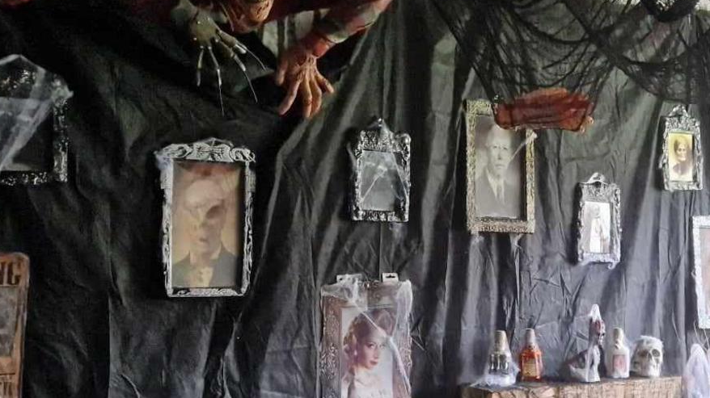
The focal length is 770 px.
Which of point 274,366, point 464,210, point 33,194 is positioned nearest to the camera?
point 33,194

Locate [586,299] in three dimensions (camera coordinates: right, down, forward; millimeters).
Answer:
(671, 295, 2328)

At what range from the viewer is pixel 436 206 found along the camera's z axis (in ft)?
6.76

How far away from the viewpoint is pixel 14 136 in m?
1.46

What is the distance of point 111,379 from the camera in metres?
1.55

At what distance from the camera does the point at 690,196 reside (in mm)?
2575

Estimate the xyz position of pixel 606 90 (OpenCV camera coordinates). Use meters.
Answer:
(0.75, -0.33, 2.40)

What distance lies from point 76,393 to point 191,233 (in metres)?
0.41

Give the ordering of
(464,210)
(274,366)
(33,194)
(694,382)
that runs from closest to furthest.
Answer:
(33,194)
(274,366)
(464,210)
(694,382)

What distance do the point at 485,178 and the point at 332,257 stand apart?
52 centimetres

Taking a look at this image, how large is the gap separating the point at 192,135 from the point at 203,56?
0.58 ft

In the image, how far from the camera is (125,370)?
1.57 m

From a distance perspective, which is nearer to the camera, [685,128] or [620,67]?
[620,67]

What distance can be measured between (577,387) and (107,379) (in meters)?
1.22

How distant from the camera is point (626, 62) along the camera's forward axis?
1629 millimetres

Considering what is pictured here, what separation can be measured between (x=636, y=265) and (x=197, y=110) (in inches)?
58.1

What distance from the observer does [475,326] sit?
211 cm

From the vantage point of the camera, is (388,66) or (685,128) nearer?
(388,66)

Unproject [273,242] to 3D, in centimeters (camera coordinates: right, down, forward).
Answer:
(-19, 10, 179)

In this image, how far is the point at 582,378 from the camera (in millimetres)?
2160

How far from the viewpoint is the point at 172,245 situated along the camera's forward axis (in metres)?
1.64

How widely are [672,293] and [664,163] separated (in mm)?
409

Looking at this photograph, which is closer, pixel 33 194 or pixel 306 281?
pixel 33 194
